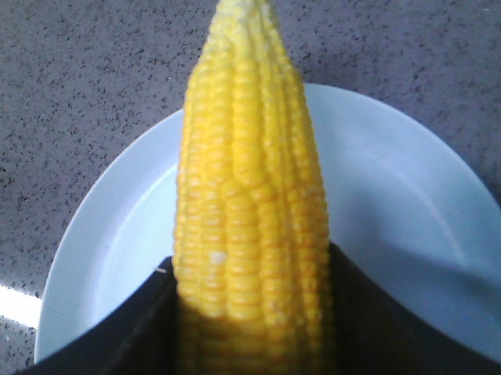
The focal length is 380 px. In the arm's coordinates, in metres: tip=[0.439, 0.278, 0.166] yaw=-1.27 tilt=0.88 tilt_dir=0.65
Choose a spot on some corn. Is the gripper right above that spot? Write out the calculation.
Corn: at (251, 233)
Going straight down, the gripper lands at: (257, 284)
Gap right in the picture: about 0.011 m
Gap up in the picture: about 0.006 m
Picture right, in the arm's axes = (cos(yaw), sin(yaw)) = (cos(-1.27), sin(-1.27)) = (0.296, -0.955)
Picture up, in the arm's axes = (-sin(yaw), cos(yaw)) = (0.955, 0.296)
Move = gap right * picture right + gap up * picture up = 0.011 * (0.296, -0.955) + 0.006 * (0.955, 0.296) = (0.009, -0.009) m
Goal = tip + move = (0.439, 0.278) + (0.009, -0.009) = (0.448, 0.269) m
Distance to move = sqrt(0.009^2 + (-0.009)^2) = 0.013 m
Lined up (within 0.02 m)? 0.013 < 0.02, so yes
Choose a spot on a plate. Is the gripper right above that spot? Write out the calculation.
Plate: at (416, 220)
Going straight down, the gripper lands at: (257, 284)
Gap right in the picture: about 0.048 m
Gap up in the picture: about 0.024 m
Picture right, in the arm's axes = (cos(yaw), sin(yaw)) = (cos(-1.27), sin(-1.27)) = (0.296, -0.955)
Picture up, in the arm's axes = (-sin(yaw), cos(yaw)) = (0.955, 0.296)
Move = gap right * picture right + gap up * picture up = 0.048 * (0.296, -0.955) + 0.024 * (0.955, 0.296) = (0.037, -0.039) m
Goal = tip + move = (0.439, 0.278) + (0.037, -0.039) = (0.476, 0.239) m
Distance to move = sqrt(0.037^2 + (-0.039)^2) = 0.054 m
Lined up (within 0.02 m)? 0.054 >= 0.02, so no
